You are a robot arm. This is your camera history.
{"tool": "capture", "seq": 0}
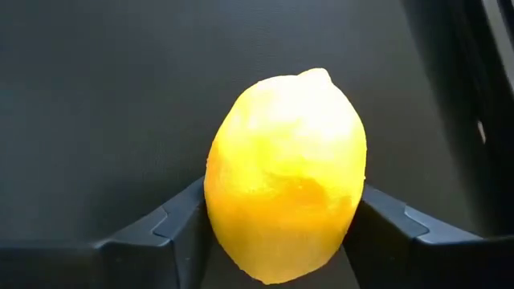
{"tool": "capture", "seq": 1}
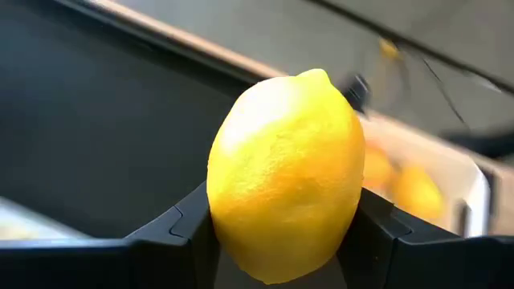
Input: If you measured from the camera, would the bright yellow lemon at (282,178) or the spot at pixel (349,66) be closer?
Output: The bright yellow lemon at (282,178).
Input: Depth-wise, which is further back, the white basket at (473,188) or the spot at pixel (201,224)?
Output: The white basket at (473,188) is the more distant one.
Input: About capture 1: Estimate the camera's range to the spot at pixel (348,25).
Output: 144.2 cm.
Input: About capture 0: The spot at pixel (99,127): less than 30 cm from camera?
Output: Yes
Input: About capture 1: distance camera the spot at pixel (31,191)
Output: 29.6 cm from the camera.
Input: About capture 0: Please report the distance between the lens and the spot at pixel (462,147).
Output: It's roughly 13.0 cm from the lens.
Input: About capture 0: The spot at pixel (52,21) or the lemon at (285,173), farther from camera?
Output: My answer is the spot at pixel (52,21).
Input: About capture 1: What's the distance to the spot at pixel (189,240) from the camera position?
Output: The depth is 6.0 cm.
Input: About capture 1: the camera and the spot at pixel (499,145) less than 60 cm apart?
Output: No
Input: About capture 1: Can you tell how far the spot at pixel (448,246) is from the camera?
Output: It's roughly 4.6 cm from the lens.
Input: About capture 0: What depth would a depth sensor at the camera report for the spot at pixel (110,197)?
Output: Looks like 11.5 cm.
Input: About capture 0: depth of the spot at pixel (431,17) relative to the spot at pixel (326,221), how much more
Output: By about 6.2 cm.
